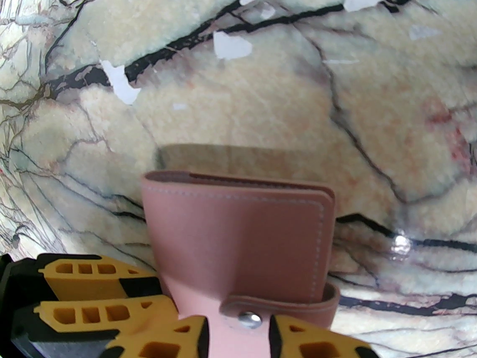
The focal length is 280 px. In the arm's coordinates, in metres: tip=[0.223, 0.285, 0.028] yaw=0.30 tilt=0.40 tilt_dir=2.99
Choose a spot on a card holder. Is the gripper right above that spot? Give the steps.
Card holder: at (238, 237)
Going straight down, the gripper lands at: (253, 295)
Gap right in the picture ≈ -0.007 m
Gap up in the picture ≈ 0.022 m
Picture right, in the arm's axes = (cos(yaw), sin(yaw)) = (cos(0.30), sin(0.30)) = (0.955, 0.296)
Picture up, in the arm's axes = (-sin(yaw), cos(yaw)) = (-0.296, 0.955)
Move = gap right × picture right + gap up × picture up = -0.007 × (0.955, 0.296) + 0.022 × (-0.296, 0.955) = (-0.013, 0.019) m
Goal = tip + move = (0.223, 0.285) + (-0.013, 0.019) = (0.210, 0.304) m
Length of the move = √((-0.013)² + 0.019²) = 0.023 m
Lined up (within 0.02 m)? 0.023 ≥ 0.02, so no
